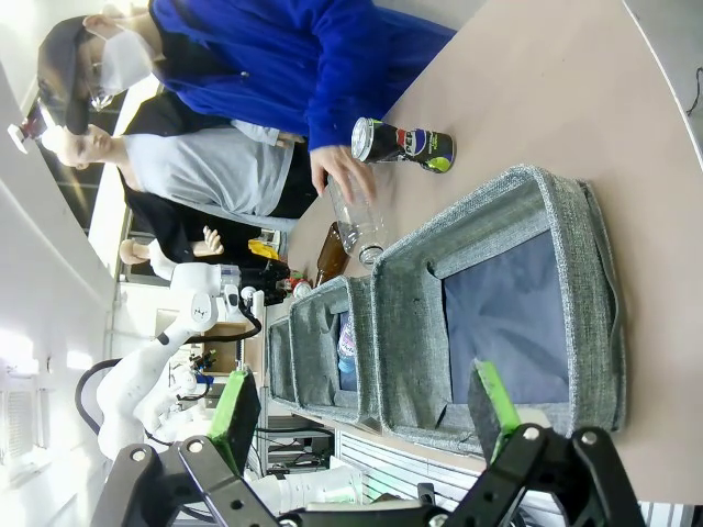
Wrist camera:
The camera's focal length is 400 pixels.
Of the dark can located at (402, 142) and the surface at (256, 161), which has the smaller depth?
The dark can located at (402, 142)
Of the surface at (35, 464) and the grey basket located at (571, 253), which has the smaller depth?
The grey basket located at (571, 253)
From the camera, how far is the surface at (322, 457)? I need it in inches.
About 96.1 in
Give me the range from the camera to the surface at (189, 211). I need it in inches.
About 48.5 in
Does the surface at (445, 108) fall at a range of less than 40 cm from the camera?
Nope
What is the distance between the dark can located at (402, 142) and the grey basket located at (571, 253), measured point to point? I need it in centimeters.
About 29.3 cm
